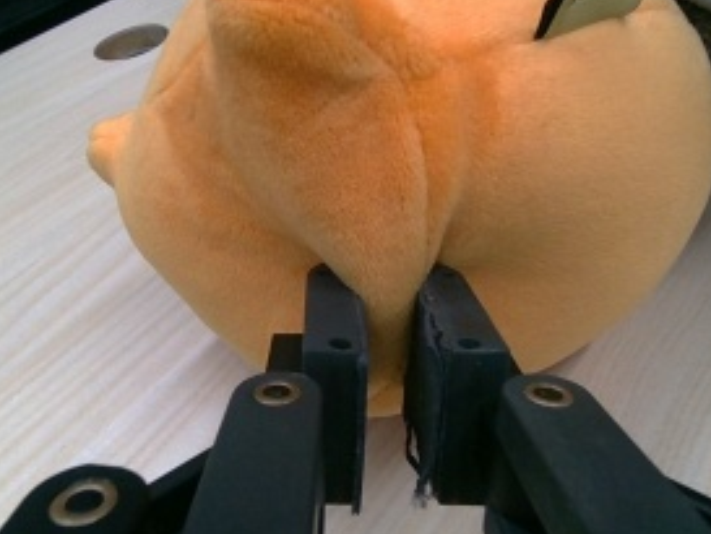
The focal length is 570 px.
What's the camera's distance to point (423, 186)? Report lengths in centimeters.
Somewhere near 8.9 cm.
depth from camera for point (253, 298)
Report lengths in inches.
4.4 in or so.
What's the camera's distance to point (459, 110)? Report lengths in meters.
Roughly 0.104 m from the viewpoint.
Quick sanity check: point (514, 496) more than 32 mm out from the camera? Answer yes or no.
Yes
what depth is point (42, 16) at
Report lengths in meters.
Depth: 1.158 m.
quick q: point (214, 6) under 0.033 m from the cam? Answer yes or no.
No
